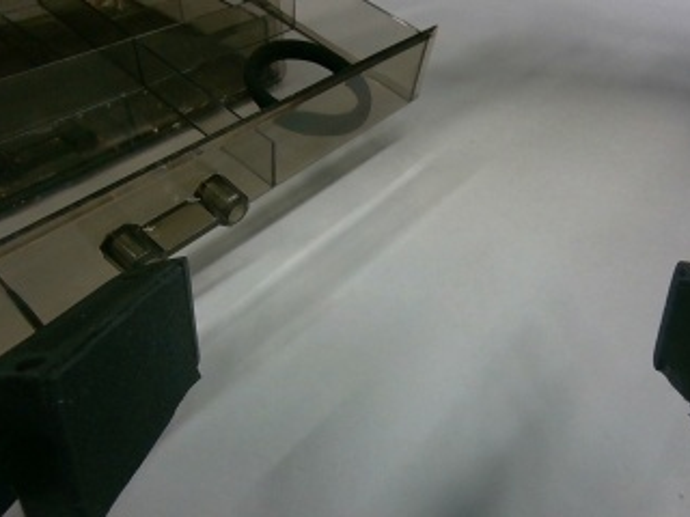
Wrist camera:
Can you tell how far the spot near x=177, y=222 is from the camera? 11.9 cm
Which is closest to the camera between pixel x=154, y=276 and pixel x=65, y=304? pixel x=154, y=276
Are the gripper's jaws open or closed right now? The gripper is open, with a wide gap between its jaws.
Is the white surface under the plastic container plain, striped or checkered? Plain
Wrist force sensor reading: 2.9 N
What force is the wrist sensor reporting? 2.9 N
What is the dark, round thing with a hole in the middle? It is a dark ring, resembling a rubber O-ring.
